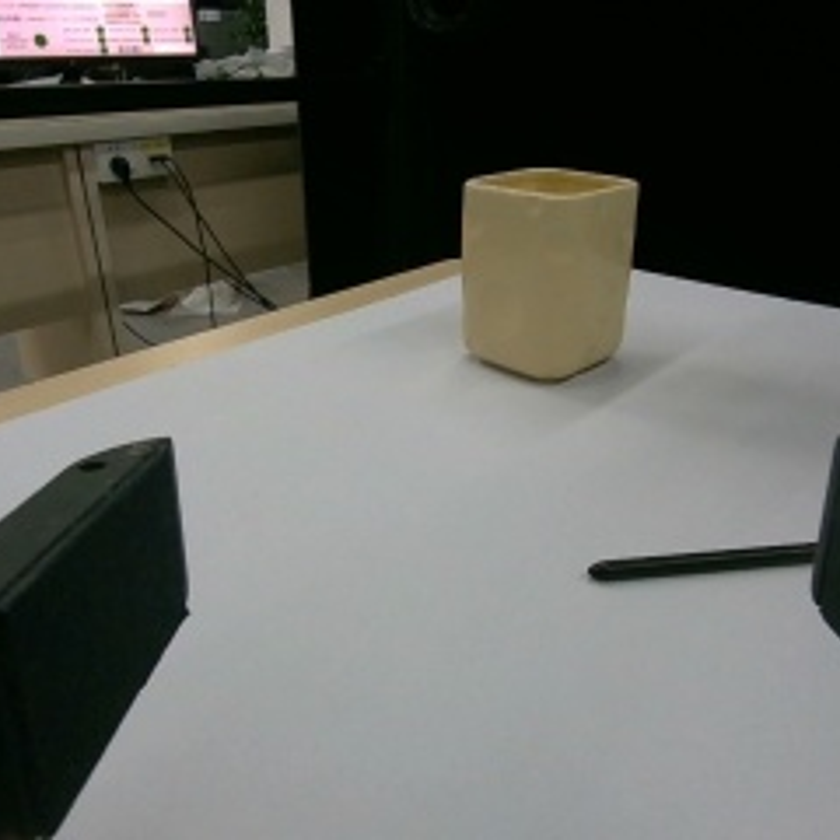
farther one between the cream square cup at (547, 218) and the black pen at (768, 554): cream square cup
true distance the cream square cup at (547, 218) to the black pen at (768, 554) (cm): 21
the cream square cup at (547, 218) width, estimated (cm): 10
